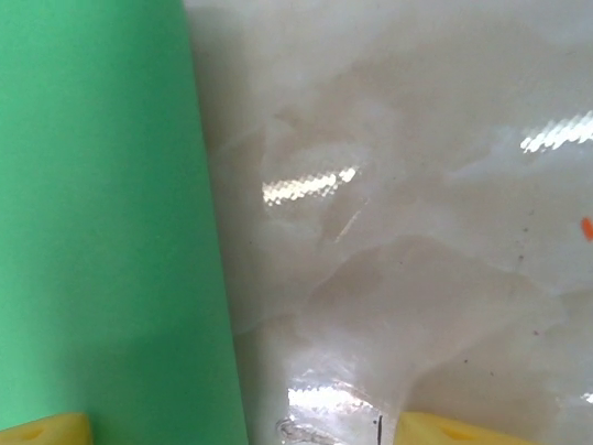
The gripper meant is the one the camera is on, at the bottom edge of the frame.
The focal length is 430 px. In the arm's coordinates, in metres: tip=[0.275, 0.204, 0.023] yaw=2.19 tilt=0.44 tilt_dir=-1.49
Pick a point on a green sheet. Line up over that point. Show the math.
Green sheet: at (48, 110)
Going straight down, the gripper lands at: (266, 399)
Gap right in the picture ≈ -0.032 m
Gap up in the picture ≈ 0.066 m
Picture right, in the arm's axes = (cos(yaw), sin(yaw)) = (cos(2.19), sin(2.19)) = (-0.580, 0.814)
Picture up, in the arm's axes = (-sin(yaw), cos(yaw)) = (-0.814, -0.580)
Move = gap right · picture right + gap up · picture up = -0.032 · (-0.580, 0.814) + 0.066 · (-0.814, -0.580) = (-0.035, -0.064) m
Goal = tip + move = (0.275, 0.204) + (-0.035, -0.064) = (0.240, 0.140) m
Length of the move = √((-0.035)² + (-0.064)²) = 0.073 m
Lined up before the move (within 0.02 m)? 0.073 ≥ 0.02, so no
